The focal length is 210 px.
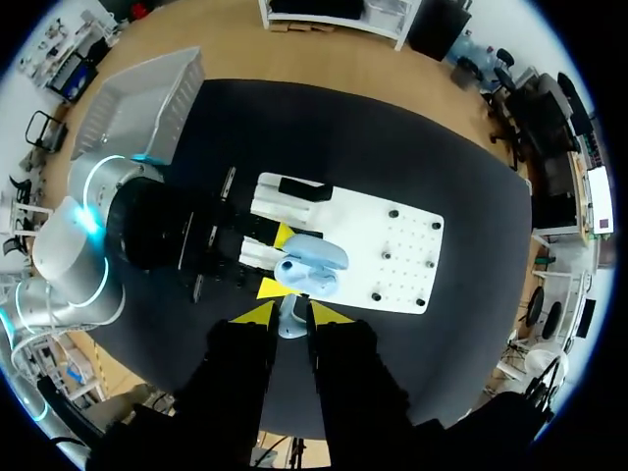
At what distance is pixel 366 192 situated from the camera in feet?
0.946

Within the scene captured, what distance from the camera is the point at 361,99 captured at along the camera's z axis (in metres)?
0.299

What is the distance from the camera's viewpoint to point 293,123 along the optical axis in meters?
0.297

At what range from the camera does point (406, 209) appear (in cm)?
28.1

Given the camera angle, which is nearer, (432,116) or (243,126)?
(243,126)

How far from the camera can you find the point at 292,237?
142 mm

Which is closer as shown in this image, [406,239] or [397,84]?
[406,239]

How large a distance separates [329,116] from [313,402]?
48.8 cm

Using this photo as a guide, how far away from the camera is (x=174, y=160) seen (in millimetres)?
296

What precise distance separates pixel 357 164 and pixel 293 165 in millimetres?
95

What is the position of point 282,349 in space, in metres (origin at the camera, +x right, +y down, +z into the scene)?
(-0.028, 0.183, 0.277)

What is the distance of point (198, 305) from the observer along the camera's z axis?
0.921 ft

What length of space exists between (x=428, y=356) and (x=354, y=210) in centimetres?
29.9

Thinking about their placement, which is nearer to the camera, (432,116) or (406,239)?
(406,239)

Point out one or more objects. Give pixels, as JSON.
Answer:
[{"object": "earbud", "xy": [289, 325]}]

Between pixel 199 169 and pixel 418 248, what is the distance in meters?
0.361

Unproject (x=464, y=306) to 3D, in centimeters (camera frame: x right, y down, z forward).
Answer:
(30.0, 14.2, 27.3)

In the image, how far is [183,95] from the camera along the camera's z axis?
26.0 centimetres
